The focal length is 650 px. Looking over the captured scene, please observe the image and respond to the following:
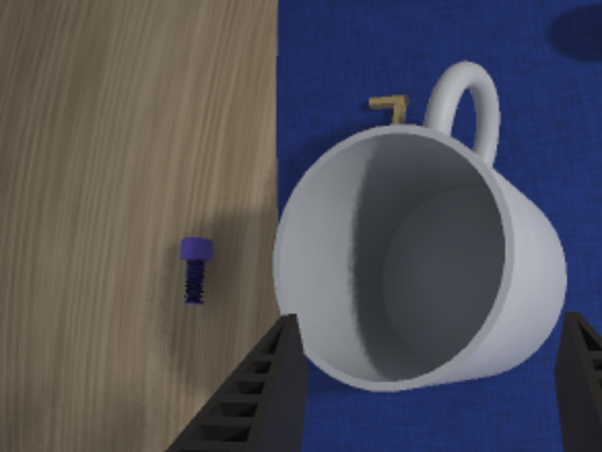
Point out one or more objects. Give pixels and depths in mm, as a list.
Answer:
- hex key (394, 104): 308 mm
- bolt (196, 267): 354 mm
- mug (419, 252): 289 mm

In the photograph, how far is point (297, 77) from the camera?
35.2 centimetres

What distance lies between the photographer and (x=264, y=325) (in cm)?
33.8

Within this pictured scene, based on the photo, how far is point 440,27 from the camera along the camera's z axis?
30.8cm

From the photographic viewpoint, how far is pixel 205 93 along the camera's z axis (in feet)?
1.286

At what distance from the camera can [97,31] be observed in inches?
18.68

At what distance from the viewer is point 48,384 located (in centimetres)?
44.2

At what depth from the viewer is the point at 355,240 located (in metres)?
0.273
